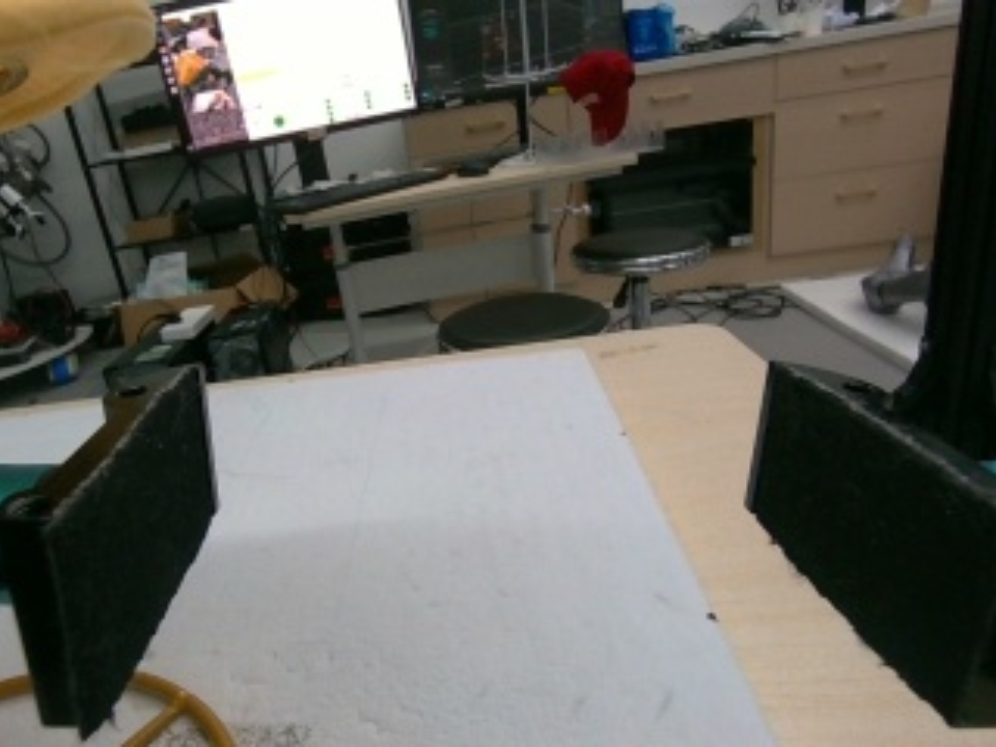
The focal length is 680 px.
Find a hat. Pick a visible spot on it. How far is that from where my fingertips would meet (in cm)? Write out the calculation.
Where the fingertips would meet: at (463, 412), depth ≈ 11.2 cm
Hat: at (596, 79), depth ≈ 148.7 cm
Forward = object depth - fingertip depth = 148.7 - 11.2 = 137.5 cm
Right of the fingertips ≈ 40.1 cm
Down from the fingertips ≈ -65.3 cm
Distance = √(forward² + right² + down²) = √(137.5² + 40.1² + (-65.3)²) = 157.4 cm
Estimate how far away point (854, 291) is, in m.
2.288
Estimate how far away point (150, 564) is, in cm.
8.2
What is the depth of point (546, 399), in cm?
37.2
